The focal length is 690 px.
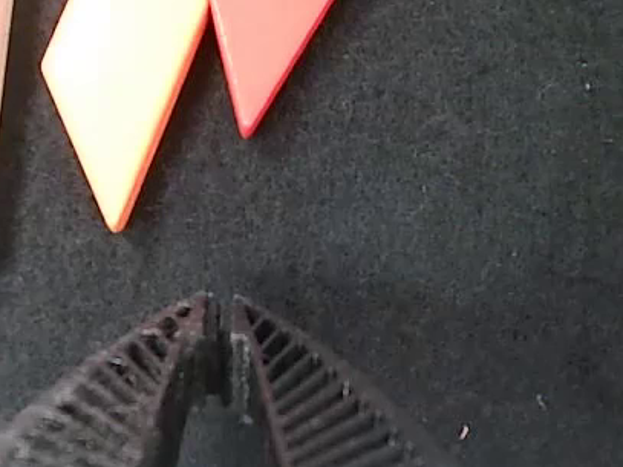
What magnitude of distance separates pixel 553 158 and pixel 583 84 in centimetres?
1.6

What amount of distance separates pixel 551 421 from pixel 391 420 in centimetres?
5.9

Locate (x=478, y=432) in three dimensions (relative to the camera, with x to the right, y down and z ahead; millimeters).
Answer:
(32, 38, 138)

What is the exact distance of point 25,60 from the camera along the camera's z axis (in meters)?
0.132

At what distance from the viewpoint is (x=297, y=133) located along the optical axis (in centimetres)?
13.6

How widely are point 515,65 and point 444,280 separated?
0.045 m

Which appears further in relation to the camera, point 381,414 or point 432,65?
point 432,65

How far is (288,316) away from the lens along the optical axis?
0.135 meters

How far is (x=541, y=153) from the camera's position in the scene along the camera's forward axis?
0.461 ft

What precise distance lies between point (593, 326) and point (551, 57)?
5.4cm

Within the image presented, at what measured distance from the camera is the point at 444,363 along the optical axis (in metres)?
0.138

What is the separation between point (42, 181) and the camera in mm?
131

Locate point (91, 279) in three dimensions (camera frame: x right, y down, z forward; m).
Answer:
(-0.042, 0.009, 0.132)

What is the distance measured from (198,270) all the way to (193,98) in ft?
0.111

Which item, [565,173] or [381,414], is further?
[565,173]

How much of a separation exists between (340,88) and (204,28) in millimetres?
29

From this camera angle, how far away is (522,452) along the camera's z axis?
0.139m

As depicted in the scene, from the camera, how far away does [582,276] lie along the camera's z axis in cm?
14.1

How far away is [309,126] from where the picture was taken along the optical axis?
13.6 centimetres

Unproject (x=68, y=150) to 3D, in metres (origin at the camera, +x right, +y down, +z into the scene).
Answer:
(-0.047, -0.016, 0.132)
